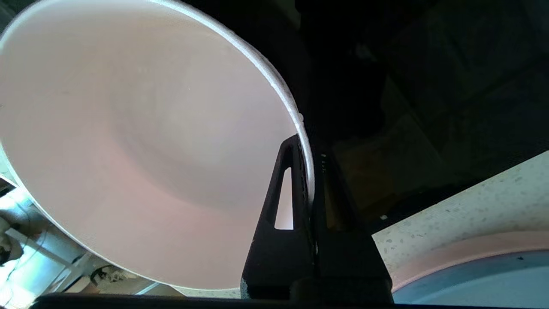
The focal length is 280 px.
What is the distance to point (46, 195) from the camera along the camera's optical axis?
0.16m

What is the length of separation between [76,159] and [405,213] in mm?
198

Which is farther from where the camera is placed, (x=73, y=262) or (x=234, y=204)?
(x=73, y=262)

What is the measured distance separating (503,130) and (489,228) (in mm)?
67

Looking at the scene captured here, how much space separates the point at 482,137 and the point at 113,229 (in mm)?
221

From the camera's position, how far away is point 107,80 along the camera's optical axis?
16.0 cm

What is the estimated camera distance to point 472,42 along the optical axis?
0.380 feet

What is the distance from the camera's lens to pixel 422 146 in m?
0.14

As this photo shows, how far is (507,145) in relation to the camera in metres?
0.14

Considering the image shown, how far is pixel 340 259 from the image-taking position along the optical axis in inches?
2.98

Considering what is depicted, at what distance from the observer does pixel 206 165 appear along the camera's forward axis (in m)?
0.19

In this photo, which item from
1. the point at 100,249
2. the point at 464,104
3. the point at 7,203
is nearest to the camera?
the point at 464,104

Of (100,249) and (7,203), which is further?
(7,203)

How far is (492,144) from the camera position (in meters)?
0.14

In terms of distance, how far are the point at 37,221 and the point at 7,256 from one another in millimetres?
257

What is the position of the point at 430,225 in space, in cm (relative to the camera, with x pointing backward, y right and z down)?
(-16.8, 9.4, 4.2)

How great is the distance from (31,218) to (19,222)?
0.241 feet

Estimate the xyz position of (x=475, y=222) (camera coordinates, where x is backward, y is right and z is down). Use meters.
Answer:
(-0.164, 0.118, 0.039)

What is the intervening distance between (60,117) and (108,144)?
0.105 ft

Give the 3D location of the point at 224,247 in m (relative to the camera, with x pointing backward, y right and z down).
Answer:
(-0.181, -0.034, 0.059)

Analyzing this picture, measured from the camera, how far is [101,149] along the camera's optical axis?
17.8 cm

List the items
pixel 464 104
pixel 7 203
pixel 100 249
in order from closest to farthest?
pixel 464 104
pixel 100 249
pixel 7 203

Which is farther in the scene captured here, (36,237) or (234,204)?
(36,237)
